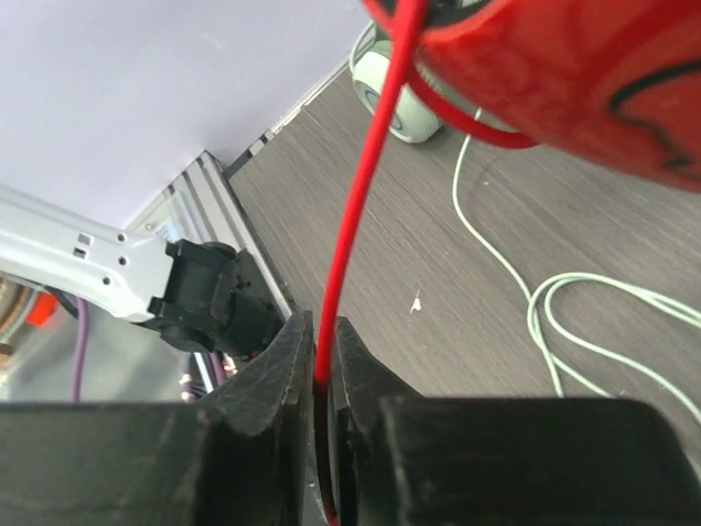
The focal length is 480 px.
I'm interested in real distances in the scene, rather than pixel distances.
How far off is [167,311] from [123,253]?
0.05 m

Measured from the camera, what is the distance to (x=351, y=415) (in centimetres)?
7.1

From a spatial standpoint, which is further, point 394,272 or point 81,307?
point 81,307

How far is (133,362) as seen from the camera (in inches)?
22.73

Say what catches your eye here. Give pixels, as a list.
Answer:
- red ear cup (635,88)

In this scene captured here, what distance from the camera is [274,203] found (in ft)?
1.86

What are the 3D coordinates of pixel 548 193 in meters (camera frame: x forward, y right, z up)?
(0.405, 0.165, 0.058)

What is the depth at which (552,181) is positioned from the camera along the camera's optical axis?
0.41 meters

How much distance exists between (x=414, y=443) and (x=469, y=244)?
401mm

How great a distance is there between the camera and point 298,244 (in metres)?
0.52

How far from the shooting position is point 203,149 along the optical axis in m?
0.68

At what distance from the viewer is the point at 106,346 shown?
2.022 ft

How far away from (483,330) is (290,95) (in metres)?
0.47

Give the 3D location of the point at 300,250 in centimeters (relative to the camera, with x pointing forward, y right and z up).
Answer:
(51.6, -5.5, 1.4)

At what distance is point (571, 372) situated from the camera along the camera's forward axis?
336mm

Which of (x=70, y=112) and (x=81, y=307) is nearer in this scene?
(x=70, y=112)

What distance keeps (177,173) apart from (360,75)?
1.203 feet

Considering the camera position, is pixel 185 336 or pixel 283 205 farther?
pixel 283 205
